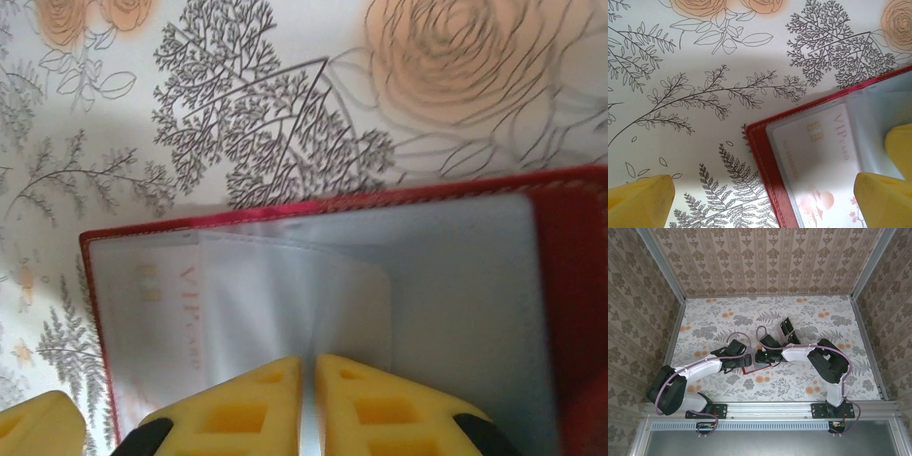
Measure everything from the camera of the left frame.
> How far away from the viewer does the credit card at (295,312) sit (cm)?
9.8
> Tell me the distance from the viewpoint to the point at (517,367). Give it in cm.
7.2
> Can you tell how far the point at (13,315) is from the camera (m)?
0.199
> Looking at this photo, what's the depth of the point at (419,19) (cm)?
7.5
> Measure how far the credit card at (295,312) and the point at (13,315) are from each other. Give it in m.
0.184
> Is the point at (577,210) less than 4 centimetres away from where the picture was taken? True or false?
false
